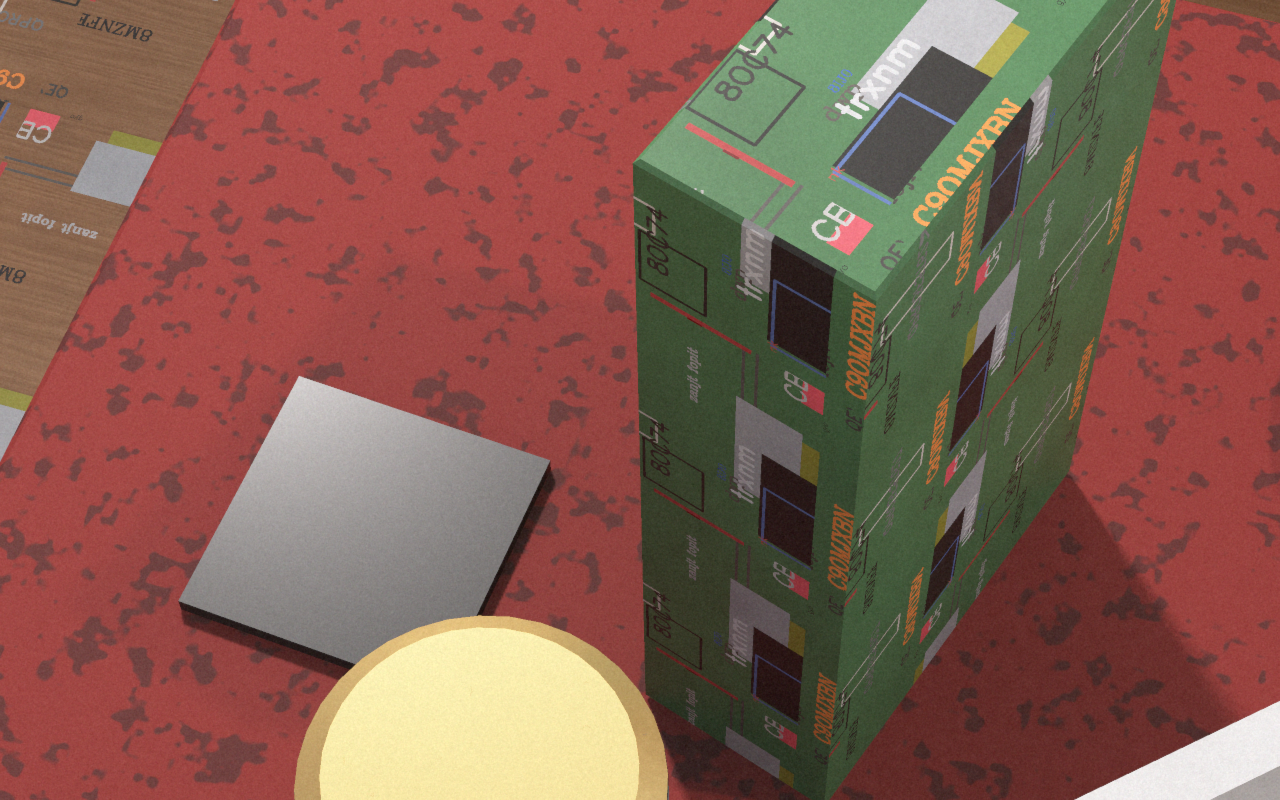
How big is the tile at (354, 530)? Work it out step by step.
True size ~ 5.7 cm
Edge pixels: (238, 489), (496, 581)
Size in the image = sqrt((496 - 238)**2 + (581 - 489)**2) = 274 px
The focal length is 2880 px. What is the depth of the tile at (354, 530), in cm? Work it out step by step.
Distance = focal length * true size / size in the image = 2880 * 5.7 / 274 = 59.9 cm
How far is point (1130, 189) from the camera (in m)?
0.498
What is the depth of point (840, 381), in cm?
42.0
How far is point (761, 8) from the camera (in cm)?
64.8
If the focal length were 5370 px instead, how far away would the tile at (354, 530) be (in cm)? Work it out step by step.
Distance = focal length * true size / size in the image = 5370 * 5.7 / 274 = 111.7 cm
